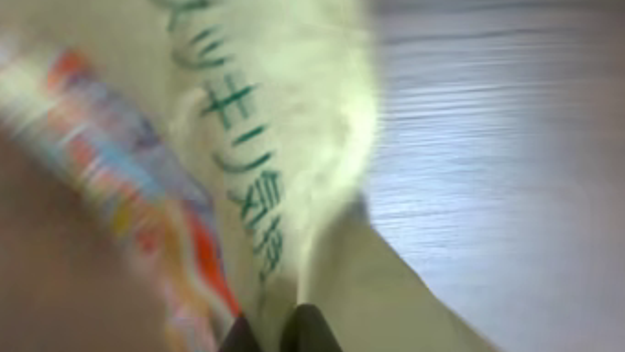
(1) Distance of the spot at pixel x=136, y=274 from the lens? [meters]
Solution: around 0.206 meters
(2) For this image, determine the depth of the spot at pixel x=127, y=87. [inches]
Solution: around 6.5 inches
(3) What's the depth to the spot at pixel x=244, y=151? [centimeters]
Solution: around 17.7 centimeters
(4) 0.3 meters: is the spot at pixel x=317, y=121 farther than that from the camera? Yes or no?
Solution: no
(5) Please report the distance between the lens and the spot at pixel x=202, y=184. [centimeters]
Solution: around 18.2 centimeters
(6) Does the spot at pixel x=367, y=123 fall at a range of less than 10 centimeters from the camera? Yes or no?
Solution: no
